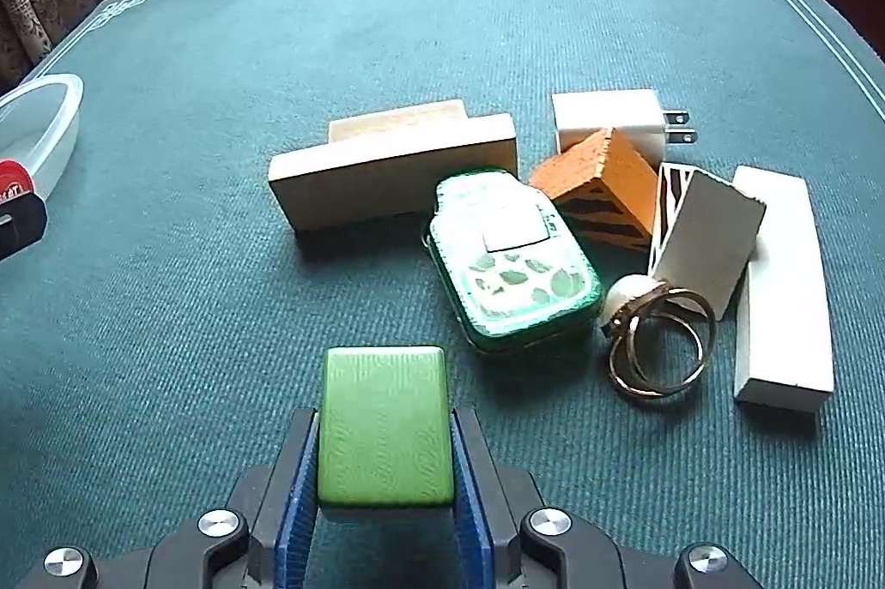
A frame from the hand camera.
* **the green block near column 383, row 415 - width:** 0.03 m
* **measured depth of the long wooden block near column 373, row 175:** 0.18 m
